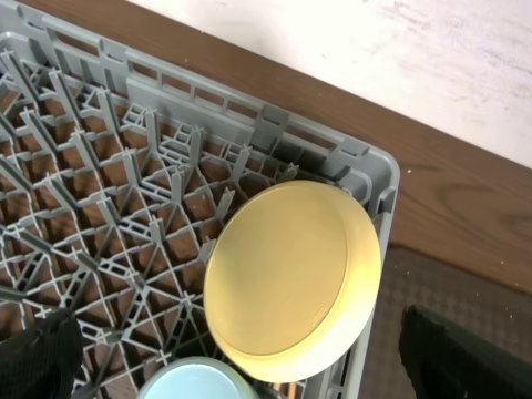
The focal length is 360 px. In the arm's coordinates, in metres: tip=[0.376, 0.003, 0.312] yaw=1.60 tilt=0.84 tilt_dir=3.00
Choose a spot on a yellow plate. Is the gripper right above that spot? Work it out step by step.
Yellow plate: at (295, 272)
Going straight down, the gripper lands at: (178, 335)
Error right in the picture ~ 0.088 m
Error up in the picture ~ 0.050 m
Picture right, in the arm's axes = (cos(yaw), sin(yaw)) = (cos(1.60), sin(1.60)) = (-0.029, 1.000)
Picture up, in the arm's axes = (-sin(yaw), cos(yaw)) = (-1.000, -0.029)
Move = error right * picture right + error up * picture up = 0.088 * (-0.029, 1.000) + 0.050 * (-1.000, -0.029) = (-0.053, 0.087) m
Goal = tip + move = (0.376, 0.003) + (-0.053, 0.087) = (0.323, 0.090) m
Length of the move = sqrt((-0.053)**2 + 0.087**2) = 0.102 m
Lined up (within 0.02 m)? 0.102 >= 0.02, so no
